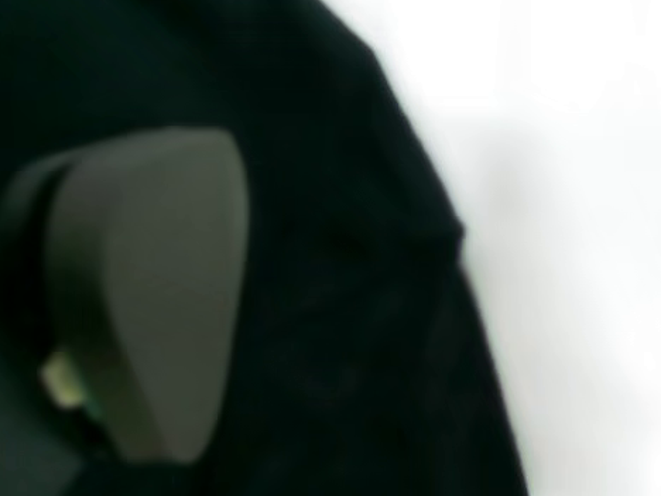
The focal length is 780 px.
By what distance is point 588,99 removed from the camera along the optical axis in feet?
0.608

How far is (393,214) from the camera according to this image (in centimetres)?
18.5

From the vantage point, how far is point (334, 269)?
188 millimetres

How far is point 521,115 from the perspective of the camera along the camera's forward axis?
18.7 cm

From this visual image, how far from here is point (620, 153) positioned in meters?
0.184

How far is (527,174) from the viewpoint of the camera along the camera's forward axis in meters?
0.187
